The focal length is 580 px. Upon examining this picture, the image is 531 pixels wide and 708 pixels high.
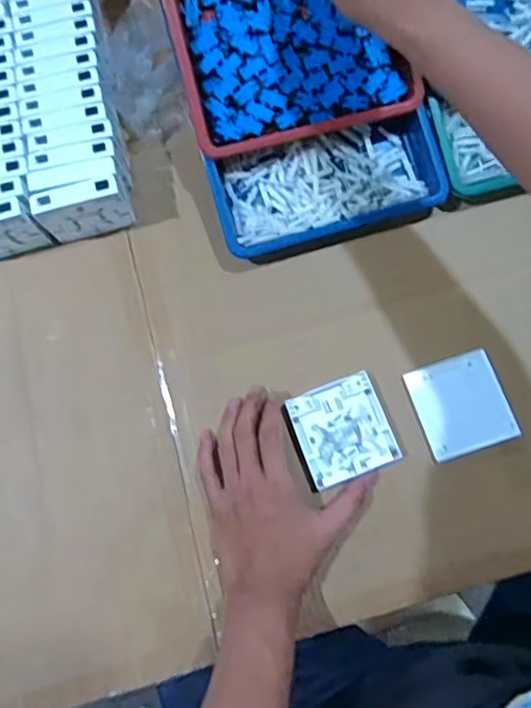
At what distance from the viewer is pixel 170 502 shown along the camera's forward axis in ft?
1.918

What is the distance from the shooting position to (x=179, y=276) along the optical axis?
615 millimetres

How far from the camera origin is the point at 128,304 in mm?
611

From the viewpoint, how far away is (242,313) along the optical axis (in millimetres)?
614

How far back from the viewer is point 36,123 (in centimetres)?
55.1

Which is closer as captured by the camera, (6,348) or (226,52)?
(226,52)

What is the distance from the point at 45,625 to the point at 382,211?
51.1 cm

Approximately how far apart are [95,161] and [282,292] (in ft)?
0.765

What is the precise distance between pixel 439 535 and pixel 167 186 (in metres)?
0.450

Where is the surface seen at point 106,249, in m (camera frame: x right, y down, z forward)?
(-0.175, -0.116, 0.619)

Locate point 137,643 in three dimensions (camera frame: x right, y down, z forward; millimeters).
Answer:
(-116, 254, 565)

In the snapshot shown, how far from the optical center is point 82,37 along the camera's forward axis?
21.99 inches

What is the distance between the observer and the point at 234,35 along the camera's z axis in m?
0.548

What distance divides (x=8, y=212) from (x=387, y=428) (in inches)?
16.63

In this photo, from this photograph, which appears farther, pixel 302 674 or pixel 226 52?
pixel 302 674

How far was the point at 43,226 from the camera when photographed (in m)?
0.569

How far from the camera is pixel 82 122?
54.7 centimetres

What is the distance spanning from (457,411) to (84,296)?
0.400 m

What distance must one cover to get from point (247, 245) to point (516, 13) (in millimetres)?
380

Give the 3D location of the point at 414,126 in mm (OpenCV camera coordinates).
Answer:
(162, -247, 598)

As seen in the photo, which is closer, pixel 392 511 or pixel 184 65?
pixel 184 65
